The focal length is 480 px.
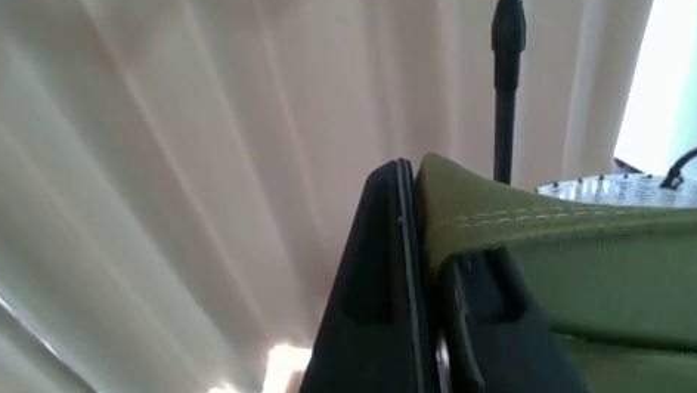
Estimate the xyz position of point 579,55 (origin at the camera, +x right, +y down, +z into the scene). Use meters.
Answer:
(0.509, -0.311, 1.015)

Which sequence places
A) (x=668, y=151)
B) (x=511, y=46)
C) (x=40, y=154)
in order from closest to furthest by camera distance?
1. (x=511, y=46)
2. (x=40, y=154)
3. (x=668, y=151)

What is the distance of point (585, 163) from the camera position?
125.2 cm

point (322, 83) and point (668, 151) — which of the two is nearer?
point (322, 83)

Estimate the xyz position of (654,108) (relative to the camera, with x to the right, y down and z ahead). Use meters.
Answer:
(0.769, -0.221, 1.142)

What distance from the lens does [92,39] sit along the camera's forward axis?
1.850 ft

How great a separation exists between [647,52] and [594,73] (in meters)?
0.158

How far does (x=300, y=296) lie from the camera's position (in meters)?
0.944

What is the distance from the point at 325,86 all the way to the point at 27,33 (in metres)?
0.380

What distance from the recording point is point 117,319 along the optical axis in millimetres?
792

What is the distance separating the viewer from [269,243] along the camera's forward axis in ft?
2.734

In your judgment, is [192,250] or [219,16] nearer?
[219,16]

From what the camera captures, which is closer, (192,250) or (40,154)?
(40,154)

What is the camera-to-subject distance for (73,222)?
67.4 centimetres

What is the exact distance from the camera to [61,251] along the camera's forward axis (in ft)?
2.256

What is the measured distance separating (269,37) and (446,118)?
398mm

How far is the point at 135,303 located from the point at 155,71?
39.3cm

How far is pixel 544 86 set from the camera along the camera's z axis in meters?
1.011

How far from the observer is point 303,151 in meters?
0.801

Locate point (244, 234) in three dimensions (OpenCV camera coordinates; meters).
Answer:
(-0.172, 0.063, 0.811)

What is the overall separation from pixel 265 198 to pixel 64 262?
0.967 ft

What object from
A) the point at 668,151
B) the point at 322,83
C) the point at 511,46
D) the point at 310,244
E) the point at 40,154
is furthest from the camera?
the point at 668,151

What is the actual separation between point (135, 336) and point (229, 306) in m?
0.160
